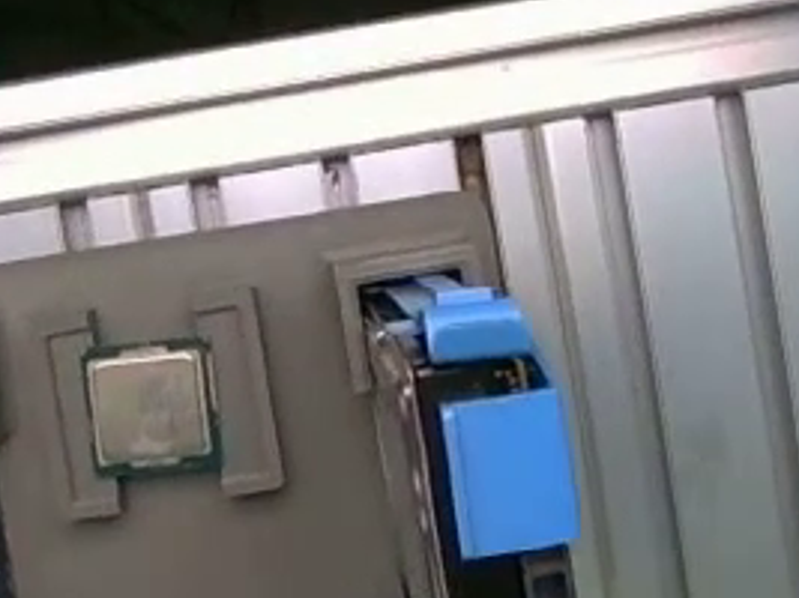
For the processor chip located at (x=151, y=399), the width is 3.4 centimetres.
